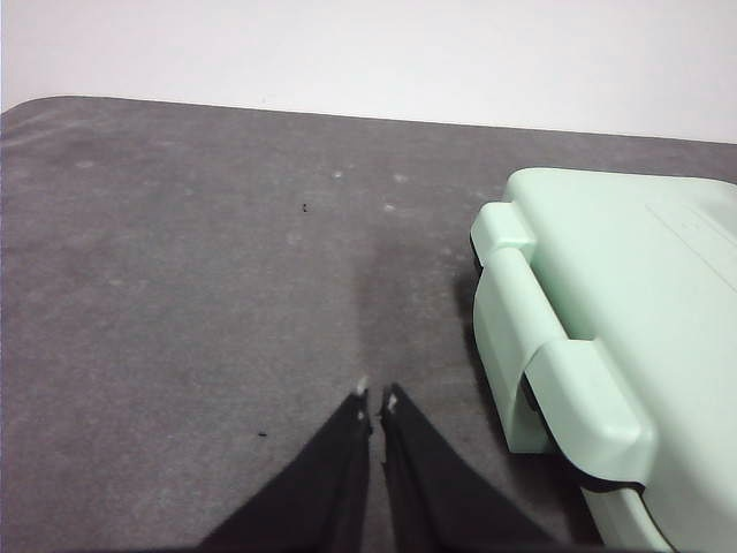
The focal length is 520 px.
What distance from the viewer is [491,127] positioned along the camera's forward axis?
2.311 ft

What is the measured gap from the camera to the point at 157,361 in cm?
28.5

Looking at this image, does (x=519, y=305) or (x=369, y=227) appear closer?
(x=519, y=305)

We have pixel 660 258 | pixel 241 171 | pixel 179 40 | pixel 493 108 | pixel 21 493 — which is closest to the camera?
pixel 21 493

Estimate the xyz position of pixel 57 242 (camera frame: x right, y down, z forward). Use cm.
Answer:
(-22.7, -2.4, 37.3)

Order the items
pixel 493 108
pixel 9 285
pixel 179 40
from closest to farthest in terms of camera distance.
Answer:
pixel 9 285
pixel 179 40
pixel 493 108

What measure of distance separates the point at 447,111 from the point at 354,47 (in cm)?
14.5

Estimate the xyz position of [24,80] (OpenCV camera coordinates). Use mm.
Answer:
(-427, -239, 633)

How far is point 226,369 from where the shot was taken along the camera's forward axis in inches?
11.23

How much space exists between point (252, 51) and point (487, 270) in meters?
0.49

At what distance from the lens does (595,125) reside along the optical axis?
714 millimetres

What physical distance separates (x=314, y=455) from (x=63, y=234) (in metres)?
0.37

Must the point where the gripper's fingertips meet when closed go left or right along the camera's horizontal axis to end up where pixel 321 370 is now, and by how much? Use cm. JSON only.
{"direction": "left", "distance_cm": 3.2}

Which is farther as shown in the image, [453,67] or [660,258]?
[453,67]

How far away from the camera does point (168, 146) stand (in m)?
0.54

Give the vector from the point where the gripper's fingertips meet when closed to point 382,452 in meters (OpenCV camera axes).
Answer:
(0.002, 0.055, 0.129)

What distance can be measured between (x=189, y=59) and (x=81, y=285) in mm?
403

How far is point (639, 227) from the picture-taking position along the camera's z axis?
0.903 ft

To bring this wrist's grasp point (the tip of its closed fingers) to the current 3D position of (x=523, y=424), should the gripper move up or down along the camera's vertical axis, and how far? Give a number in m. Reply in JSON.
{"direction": "down", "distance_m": 0.039}

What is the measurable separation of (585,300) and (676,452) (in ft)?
0.25

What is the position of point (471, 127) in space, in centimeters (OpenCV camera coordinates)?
(12.6, -19.9, 69.7)

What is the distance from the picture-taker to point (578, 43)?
25.62 inches

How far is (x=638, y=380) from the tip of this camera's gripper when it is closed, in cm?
10.9

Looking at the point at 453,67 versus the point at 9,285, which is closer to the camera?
the point at 9,285

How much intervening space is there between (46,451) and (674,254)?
0.30 meters

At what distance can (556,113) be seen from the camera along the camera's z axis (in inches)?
27.61

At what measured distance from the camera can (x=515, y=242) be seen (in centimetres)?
27.5
